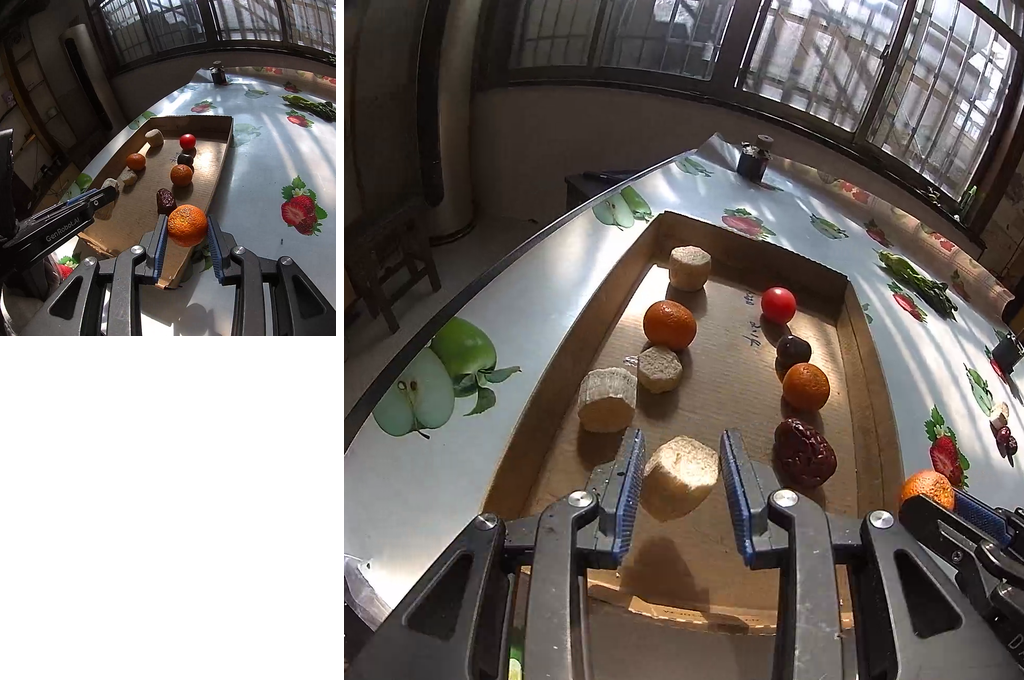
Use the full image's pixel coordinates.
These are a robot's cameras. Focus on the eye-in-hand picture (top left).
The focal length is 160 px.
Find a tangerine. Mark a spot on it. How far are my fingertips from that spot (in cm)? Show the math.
Where the fingertips would meet: at (187, 221), depth ≈ 12.9 cm
Tangerine: at (187, 225), depth ≈ 10.7 cm
Ahead = object depth - fingertip depth = 10.7 - 12.9 = -2.2 cm
Right of the fingertips ≈ 0.0 cm
Down from the fingertips ≈ -0.4 cm
Straight-line distance = sqrt(ahead^2 + right^2 + down^2) = sqrt((-2.2)^2 + 0.0^2 + (-0.4)^2) = 2.2 cm
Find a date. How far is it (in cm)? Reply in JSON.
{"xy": [166, 198], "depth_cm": 19.9}
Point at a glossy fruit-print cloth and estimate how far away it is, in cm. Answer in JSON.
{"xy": [279, 159], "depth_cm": 23.2}
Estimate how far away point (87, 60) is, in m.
1.118
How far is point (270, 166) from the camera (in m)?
0.227
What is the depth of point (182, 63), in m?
1.137
